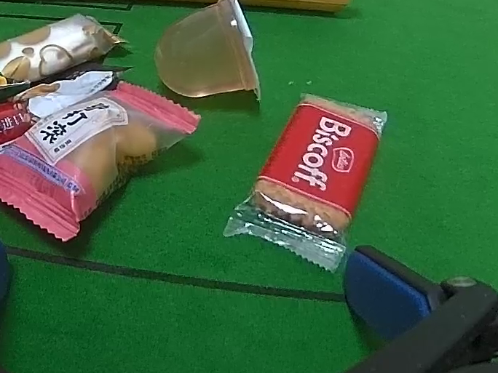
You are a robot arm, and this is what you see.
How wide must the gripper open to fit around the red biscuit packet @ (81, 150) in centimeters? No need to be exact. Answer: ~3 cm.
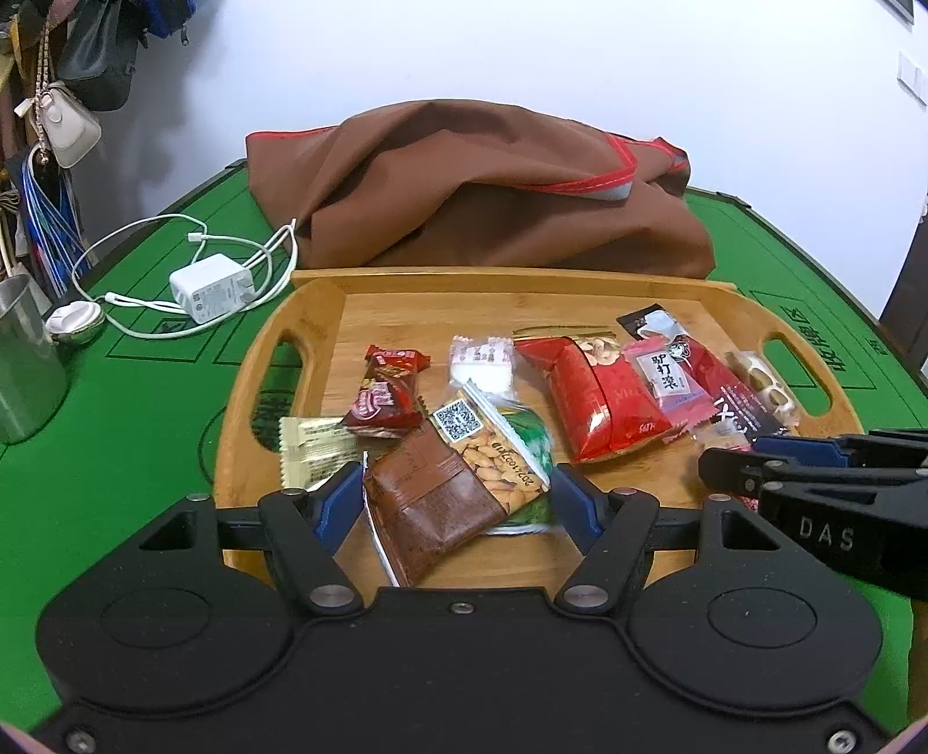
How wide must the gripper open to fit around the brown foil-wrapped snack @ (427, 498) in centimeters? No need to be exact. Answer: ~4 cm.
